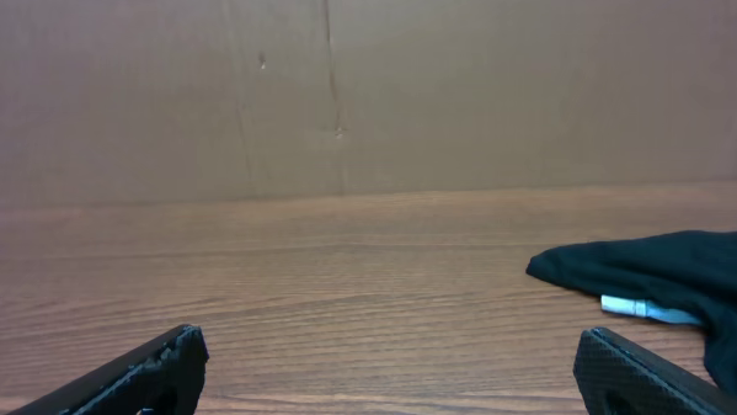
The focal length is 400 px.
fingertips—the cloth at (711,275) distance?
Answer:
approx 36.8 centimeters
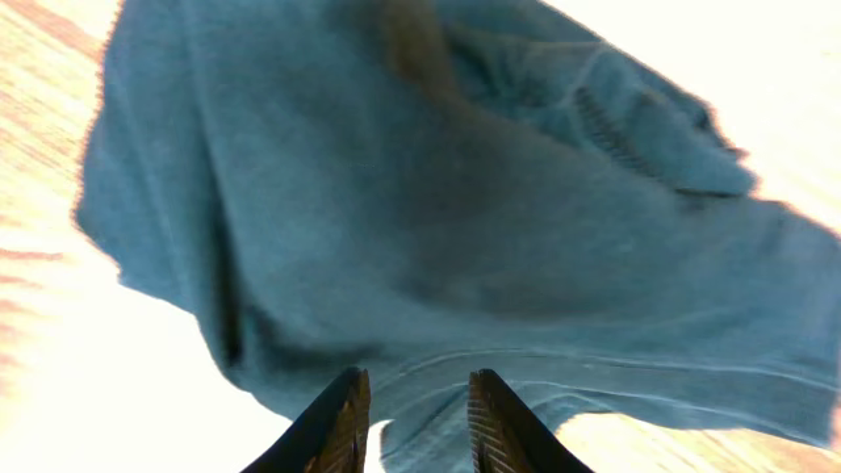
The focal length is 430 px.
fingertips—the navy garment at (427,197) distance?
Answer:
approx 8.6 centimeters
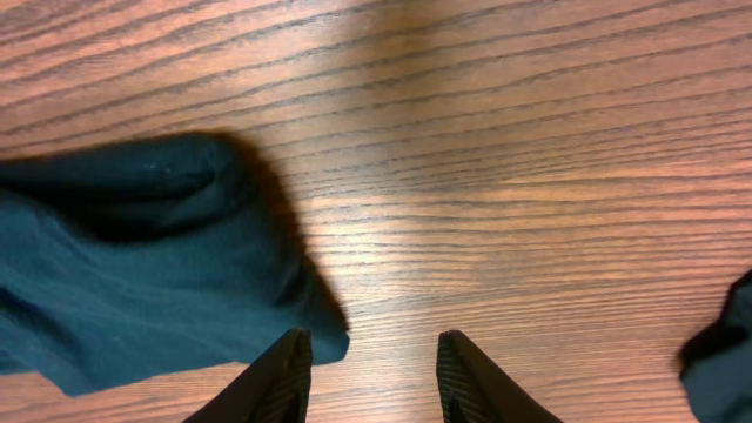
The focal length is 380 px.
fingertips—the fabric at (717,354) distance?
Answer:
approx 24.8 centimeters
